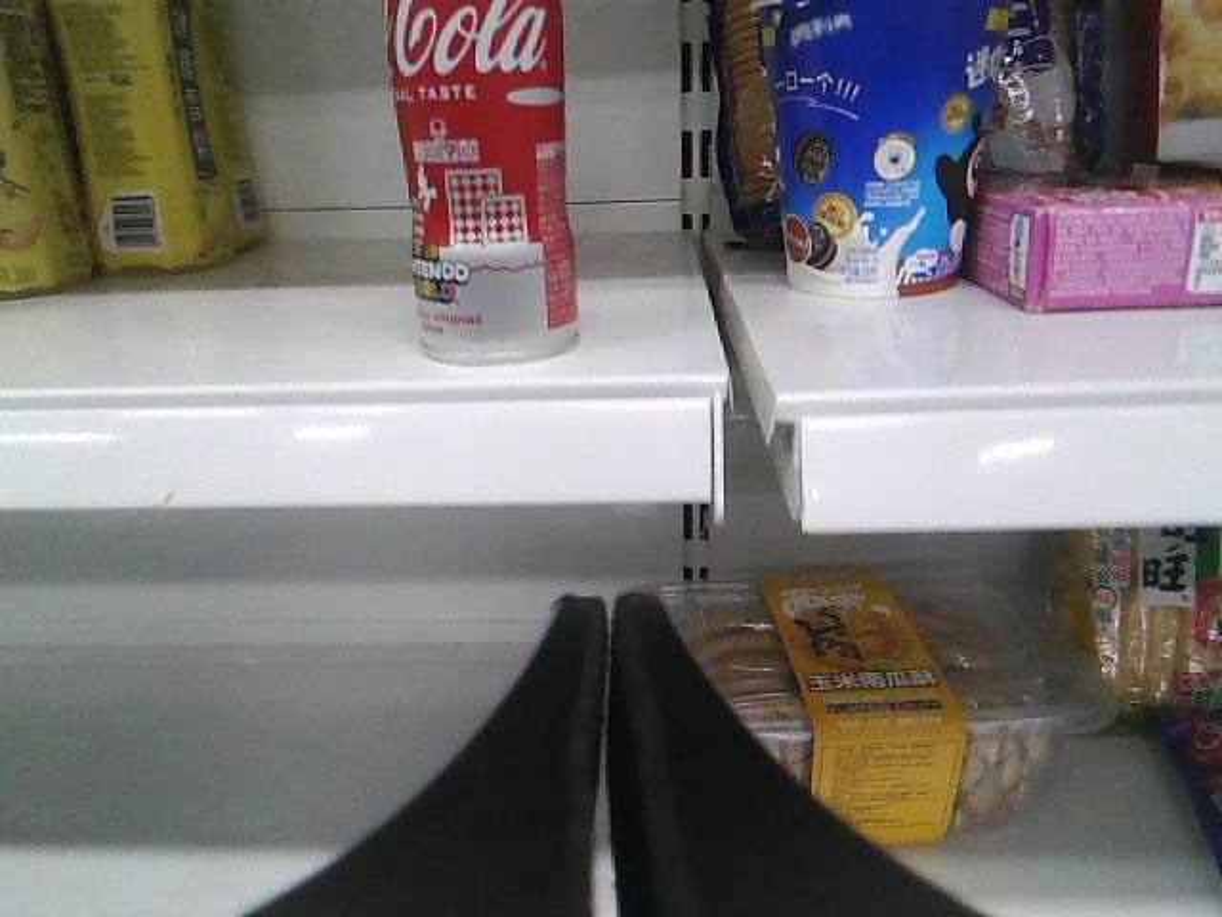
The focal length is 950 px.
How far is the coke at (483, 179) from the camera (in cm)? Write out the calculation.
Real span: about 4.7 cm
Opposite edges: (409, 184), (565, 175)
Span in pixels = sqrt((565 - 409)^2 + (184 - 175)^2) = 156 px
Depth = focal length * real span / span in pixels = 950 * 4.7 / 156 = 28.6 cm
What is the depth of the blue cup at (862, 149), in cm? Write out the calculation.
Real span: about 7.4 cm
Opposite edges: (776, 149), (982, 149)
Span in pixels = 982 - 776 = 206 px
Depth = focal length * real span / span in pixels = 950 * 7.4 / 206 = 34.1 cm
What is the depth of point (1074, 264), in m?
0.31
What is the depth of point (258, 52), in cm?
56.9
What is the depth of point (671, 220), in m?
0.60
